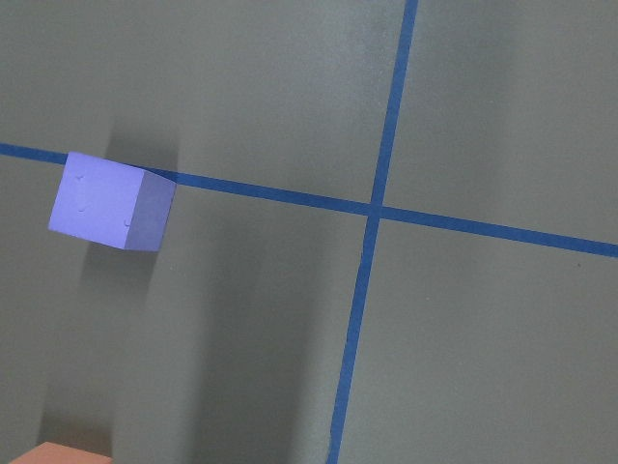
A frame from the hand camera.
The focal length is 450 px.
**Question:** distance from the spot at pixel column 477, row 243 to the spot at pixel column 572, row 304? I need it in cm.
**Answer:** Roughly 8.7cm in a straight line.

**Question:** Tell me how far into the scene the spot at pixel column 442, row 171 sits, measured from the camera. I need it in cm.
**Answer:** About 36.8cm.

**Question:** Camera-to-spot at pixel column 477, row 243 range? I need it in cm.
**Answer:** Its depth is about 36.1cm.

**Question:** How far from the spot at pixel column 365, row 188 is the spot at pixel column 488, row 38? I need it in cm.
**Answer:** It's about 16.3cm.

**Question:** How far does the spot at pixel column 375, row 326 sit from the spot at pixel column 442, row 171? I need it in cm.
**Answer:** Straight line: 13.9cm.

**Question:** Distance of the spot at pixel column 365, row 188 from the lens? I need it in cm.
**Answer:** I'd estimate 37.2cm.

